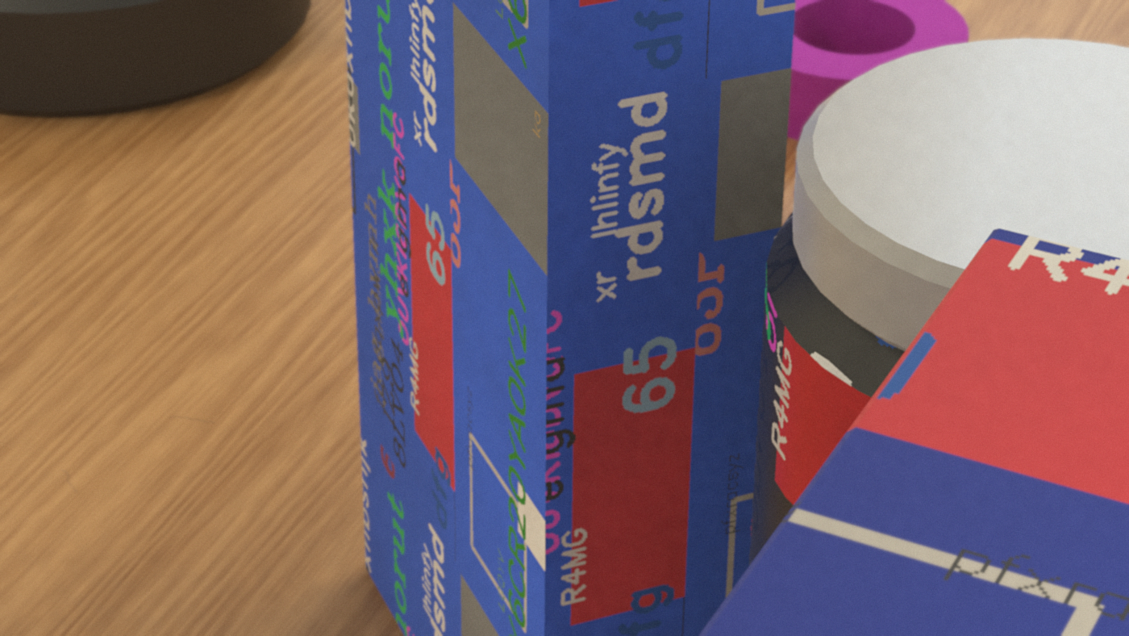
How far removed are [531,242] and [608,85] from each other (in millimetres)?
29

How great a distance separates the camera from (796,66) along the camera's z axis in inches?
26.46

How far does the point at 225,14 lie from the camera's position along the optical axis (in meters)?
0.687

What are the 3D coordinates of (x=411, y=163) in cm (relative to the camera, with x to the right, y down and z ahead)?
(-2.5, -2.5, 44.8)

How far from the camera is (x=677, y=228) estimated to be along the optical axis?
0.401m

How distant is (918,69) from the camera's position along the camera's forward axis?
1.248ft

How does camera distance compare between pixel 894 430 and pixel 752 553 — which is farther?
pixel 752 553

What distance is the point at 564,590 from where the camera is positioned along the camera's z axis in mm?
429

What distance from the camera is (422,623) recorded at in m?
0.500

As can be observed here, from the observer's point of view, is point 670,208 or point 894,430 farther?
point 670,208

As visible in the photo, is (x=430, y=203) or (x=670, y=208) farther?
(x=430, y=203)

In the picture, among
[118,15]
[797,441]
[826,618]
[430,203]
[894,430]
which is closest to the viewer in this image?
[826,618]

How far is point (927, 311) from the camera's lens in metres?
0.339

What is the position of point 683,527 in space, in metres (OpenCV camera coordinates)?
(0.019, 0.033, 0.432)

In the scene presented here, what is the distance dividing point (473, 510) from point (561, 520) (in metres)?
0.037

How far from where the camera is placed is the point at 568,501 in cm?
42.0

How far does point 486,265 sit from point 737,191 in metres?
0.044

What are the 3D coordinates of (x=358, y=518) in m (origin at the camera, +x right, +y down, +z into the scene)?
(-0.041, 0.040, 0.546)

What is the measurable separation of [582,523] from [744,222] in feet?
0.180

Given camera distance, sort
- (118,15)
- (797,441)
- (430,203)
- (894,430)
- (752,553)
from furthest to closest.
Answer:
1. (118,15)
2. (430,203)
3. (752,553)
4. (797,441)
5. (894,430)

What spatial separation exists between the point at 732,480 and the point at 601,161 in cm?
6.7

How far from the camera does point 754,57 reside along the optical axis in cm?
39.1

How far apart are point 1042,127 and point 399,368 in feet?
0.496
